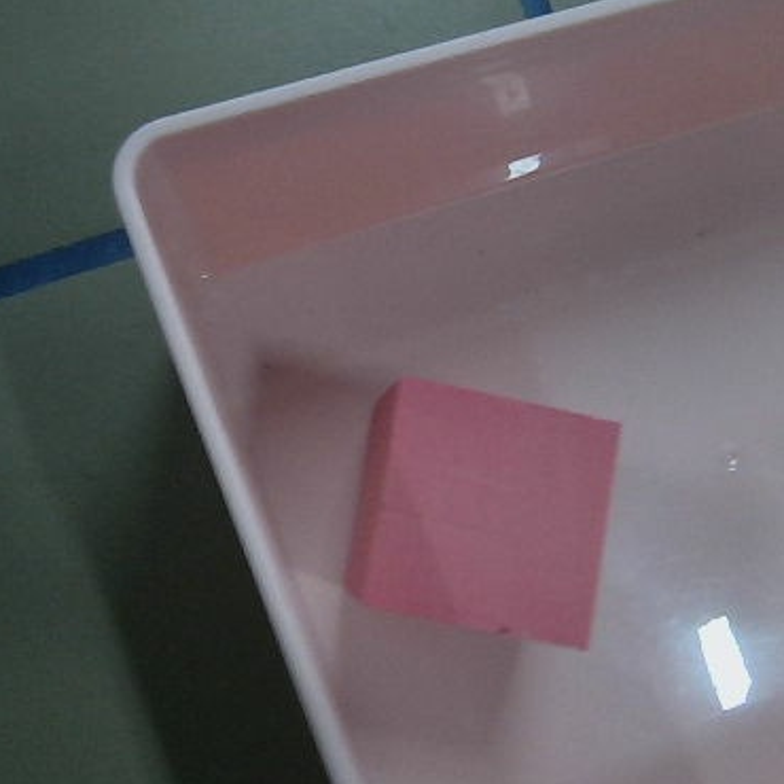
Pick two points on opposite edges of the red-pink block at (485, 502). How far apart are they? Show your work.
Actual span ≈ 6.1 cm
Endpoints: (464, 625), (504, 397)
Span in pixels = √((504 - 464)² + (625 - 397)²) = 231 px
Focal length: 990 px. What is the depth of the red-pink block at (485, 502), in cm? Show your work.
Depth = focal length × actual span / span in pixels = 990 × 6.1 / 231 = 26.1 cm
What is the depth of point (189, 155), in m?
0.233
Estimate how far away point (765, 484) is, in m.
0.333
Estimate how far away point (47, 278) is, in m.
0.317
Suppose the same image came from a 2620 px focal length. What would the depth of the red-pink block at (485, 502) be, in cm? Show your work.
Depth = focal length × actual span / span in pixels = 2620 × 6.1 / 231 = 69.2 cm
